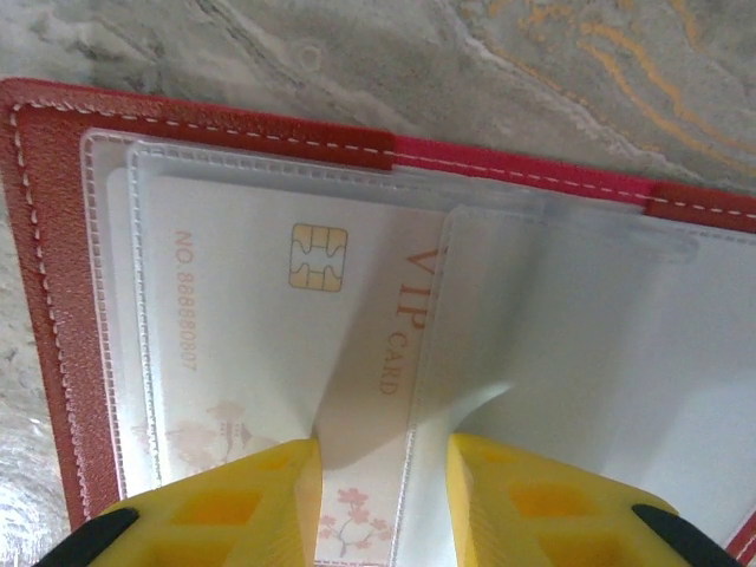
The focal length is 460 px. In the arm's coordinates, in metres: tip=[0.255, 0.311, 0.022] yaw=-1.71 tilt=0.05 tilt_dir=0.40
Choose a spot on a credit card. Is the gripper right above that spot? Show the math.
Credit card: at (235, 354)
Where the gripper would land: (384, 456)
Offset right in the picture ≈ -0.028 m
Offset up in the picture ≈ 0.023 m
Picture right, in the arm's axes = (cos(yaw), sin(yaw)) = (cos(-1.71), sin(-1.71)) = (-0.139, -0.990)
Picture up, in the arm's axes = (-sin(yaw), cos(yaw)) = (0.990, -0.139)
Move = offset right × picture right + offset up × picture up = -0.028 × (-0.139, -0.990) + 0.023 × (0.990, -0.139) = (0.027, 0.025) m
Goal = tip + move = (0.255, 0.311) + (0.027, 0.025) = (0.282, 0.336) m
Distance to move = √(0.027² + 0.025²) = 0.037 m
Lined up (within 0.02 m)? 0.037 ≥ 0.02, so no
